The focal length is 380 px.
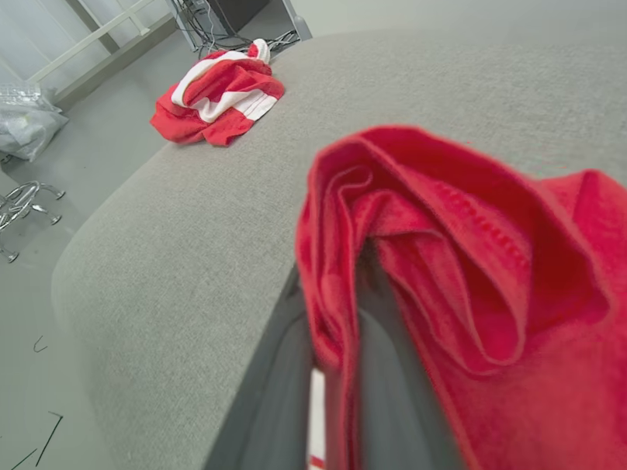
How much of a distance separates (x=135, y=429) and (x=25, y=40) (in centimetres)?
316.5

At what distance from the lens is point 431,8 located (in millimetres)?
695

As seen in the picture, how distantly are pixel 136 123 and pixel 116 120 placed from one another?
0.849 feet

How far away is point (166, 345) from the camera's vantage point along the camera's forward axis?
270 millimetres

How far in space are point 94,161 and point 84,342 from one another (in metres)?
1.764

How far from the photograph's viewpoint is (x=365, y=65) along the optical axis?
1.297ft

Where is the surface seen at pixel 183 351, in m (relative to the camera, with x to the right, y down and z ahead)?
(-0.086, 0.077, 0.258)

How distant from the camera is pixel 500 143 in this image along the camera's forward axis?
0.756 ft

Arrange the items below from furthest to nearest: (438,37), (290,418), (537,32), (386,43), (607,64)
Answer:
1. (386,43)
2. (438,37)
3. (537,32)
4. (607,64)
5. (290,418)

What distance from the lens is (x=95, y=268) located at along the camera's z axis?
383 millimetres

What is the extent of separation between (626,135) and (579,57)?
4.14 inches

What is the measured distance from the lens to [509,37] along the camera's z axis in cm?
32.9

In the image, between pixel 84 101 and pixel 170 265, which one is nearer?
pixel 170 265

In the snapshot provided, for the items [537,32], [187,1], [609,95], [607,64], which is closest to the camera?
[609,95]

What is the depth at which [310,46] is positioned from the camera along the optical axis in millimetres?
535

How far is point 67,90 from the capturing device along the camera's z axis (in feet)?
8.563

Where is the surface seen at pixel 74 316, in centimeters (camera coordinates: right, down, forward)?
(-21.2, 7.2, 34.9)

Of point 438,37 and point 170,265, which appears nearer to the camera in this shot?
point 170,265

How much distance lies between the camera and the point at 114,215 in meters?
0.434

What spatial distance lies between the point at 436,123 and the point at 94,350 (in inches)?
12.41

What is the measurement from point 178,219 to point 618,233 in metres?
0.328

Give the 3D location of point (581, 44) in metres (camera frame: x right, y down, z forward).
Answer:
(0.212, -0.151, 0.273)

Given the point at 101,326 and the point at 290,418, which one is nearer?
the point at 290,418
